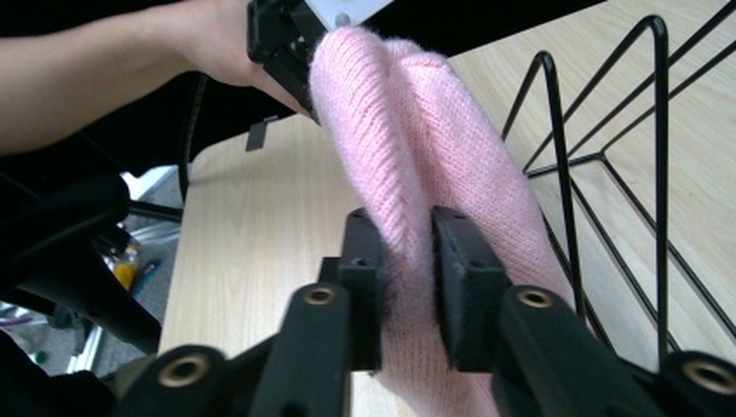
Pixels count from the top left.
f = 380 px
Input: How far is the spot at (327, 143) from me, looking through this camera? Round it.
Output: Roughly 40 cm
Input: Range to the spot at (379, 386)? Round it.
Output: Roughly 25 cm
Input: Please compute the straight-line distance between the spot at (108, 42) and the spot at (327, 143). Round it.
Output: Roughly 20 cm
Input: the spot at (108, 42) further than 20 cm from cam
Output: Yes
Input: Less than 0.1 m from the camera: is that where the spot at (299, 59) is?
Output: No
